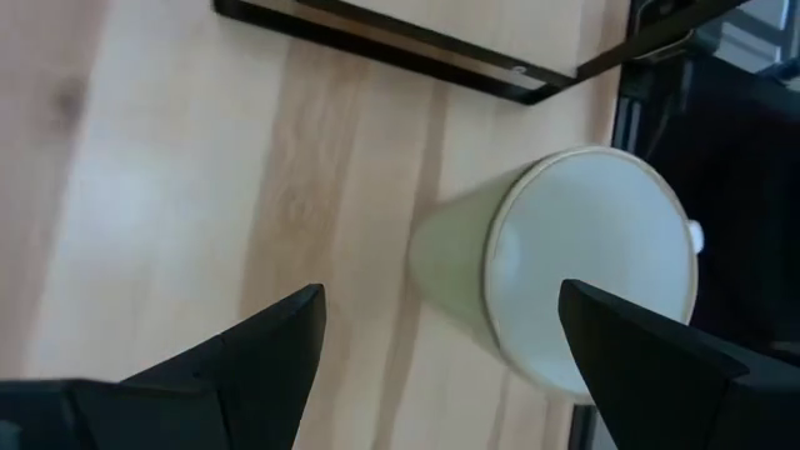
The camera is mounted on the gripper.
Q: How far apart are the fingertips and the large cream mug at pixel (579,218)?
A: 8.3cm
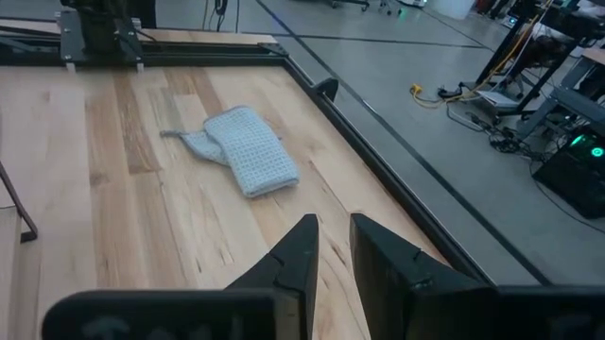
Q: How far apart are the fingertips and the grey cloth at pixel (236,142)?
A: 36.0cm
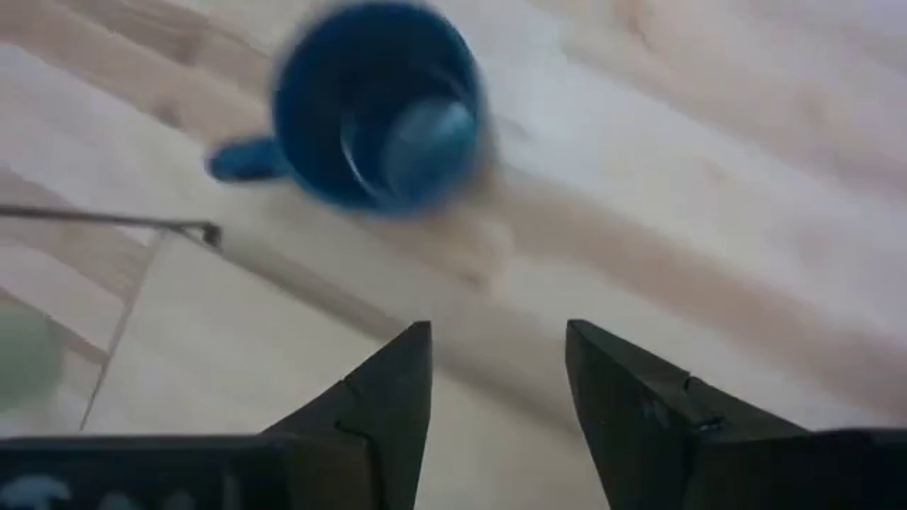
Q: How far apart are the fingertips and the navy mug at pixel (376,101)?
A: 22.8cm
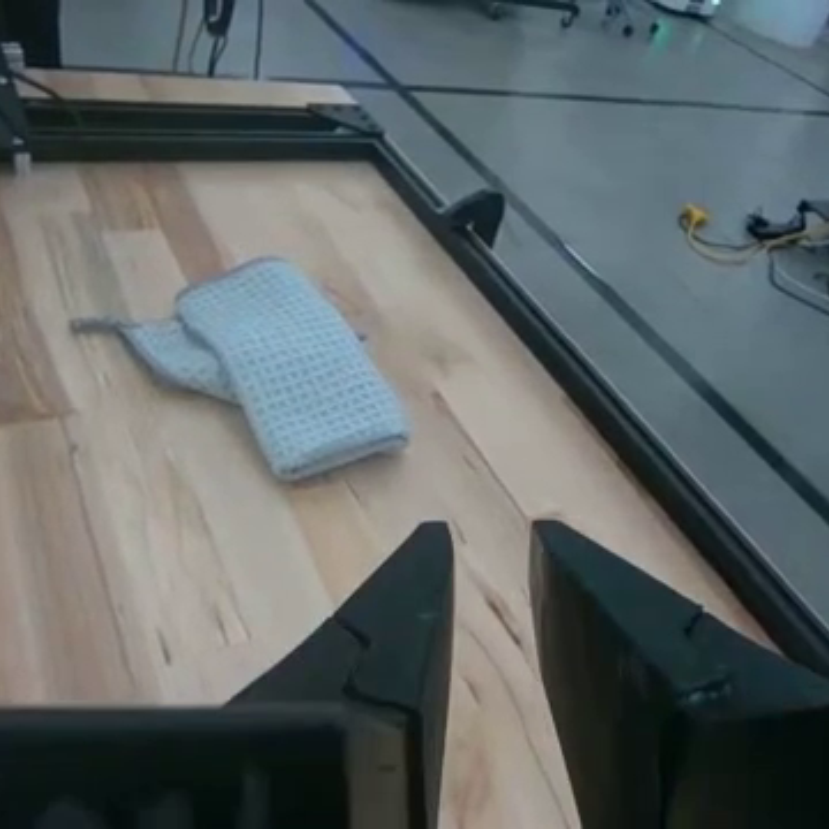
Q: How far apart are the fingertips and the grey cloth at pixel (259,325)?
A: 37.6cm
